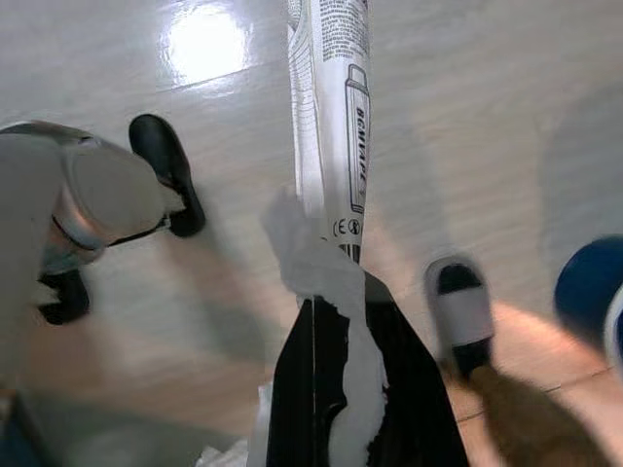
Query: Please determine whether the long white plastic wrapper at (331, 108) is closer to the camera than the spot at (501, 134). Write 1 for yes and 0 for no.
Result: 1
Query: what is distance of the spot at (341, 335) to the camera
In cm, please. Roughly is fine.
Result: About 7 cm.
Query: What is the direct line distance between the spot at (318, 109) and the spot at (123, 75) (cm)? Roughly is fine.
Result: About 56 cm.
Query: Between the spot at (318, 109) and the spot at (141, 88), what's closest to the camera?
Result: The spot at (318, 109).
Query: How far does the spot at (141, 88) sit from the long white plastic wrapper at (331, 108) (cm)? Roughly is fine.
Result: About 55 cm.
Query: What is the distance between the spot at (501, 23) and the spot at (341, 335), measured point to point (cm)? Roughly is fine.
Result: About 65 cm.
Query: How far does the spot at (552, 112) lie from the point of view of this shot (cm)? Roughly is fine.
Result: About 61 cm.
